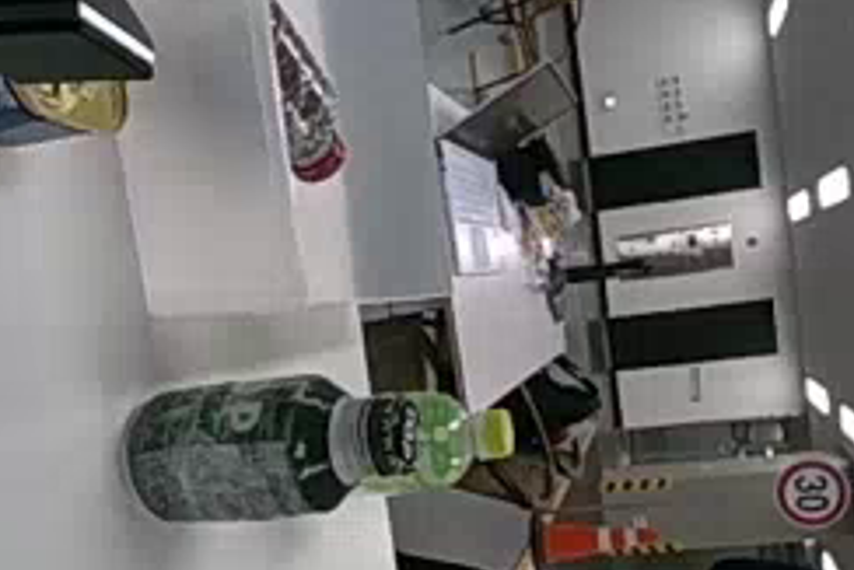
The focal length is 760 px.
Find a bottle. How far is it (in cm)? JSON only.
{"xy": [243, 449], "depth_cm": 34.9}
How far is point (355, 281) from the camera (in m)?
0.636
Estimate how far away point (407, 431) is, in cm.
36.6
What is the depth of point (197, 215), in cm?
37.8
